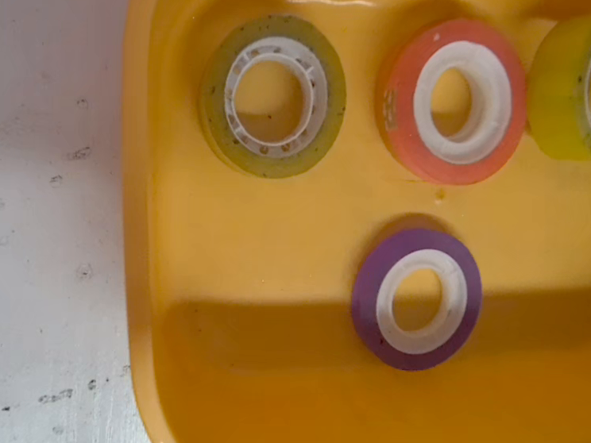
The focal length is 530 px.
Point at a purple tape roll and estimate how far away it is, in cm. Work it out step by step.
Pixel: (422, 249)
Opposite edges: (385, 362), (448, 235)
Span in the image = √((448 - 385)² + (362 - 235)²) = 142 px
Actual span ≈ 5.3 cm
Depth = focal length · actual span / span in the image = 530 · 5.3 / 142 = 19.8 cm
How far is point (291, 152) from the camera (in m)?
0.183
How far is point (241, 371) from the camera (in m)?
0.205
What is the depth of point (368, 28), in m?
0.195
